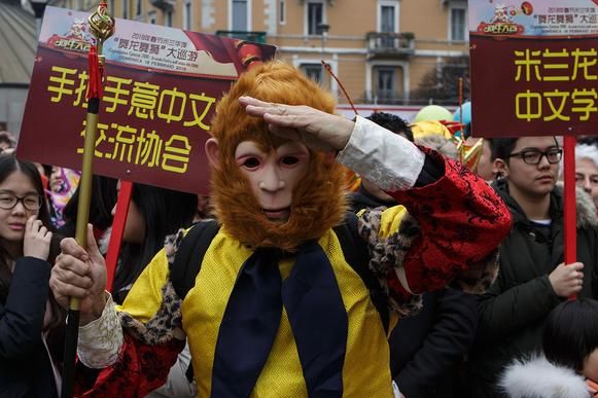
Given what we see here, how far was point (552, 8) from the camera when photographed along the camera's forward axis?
13.1 ft

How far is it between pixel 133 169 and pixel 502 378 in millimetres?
1700

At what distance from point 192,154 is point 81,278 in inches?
64.4

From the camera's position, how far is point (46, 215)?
153 inches

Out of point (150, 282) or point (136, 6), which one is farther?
point (136, 6)

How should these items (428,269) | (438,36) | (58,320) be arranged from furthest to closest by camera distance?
(438,36)
(58,320)
(428,269)

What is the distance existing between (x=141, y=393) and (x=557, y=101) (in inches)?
88.0

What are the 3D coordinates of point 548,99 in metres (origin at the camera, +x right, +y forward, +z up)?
(1.03, 3.94, 0.41)

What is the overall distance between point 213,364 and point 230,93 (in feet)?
2.36

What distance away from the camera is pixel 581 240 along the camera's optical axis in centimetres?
403

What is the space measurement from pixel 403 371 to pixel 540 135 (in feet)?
3.71

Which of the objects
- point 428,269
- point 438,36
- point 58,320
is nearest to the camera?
point 428,269

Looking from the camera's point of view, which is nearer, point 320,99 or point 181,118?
point 320,99

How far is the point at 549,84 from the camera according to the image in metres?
3.96

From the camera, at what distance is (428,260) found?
2313 mm

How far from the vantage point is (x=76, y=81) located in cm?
399

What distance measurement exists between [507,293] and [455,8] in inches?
1975

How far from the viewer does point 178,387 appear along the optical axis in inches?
129

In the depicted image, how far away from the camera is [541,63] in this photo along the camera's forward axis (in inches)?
156

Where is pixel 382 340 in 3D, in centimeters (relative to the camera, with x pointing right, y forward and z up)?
(22, 250, -38)

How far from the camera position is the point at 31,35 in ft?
130

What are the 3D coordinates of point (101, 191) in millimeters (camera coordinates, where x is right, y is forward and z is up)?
(-883, 4187, 32)

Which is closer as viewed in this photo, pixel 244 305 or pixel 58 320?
pixel 244 305
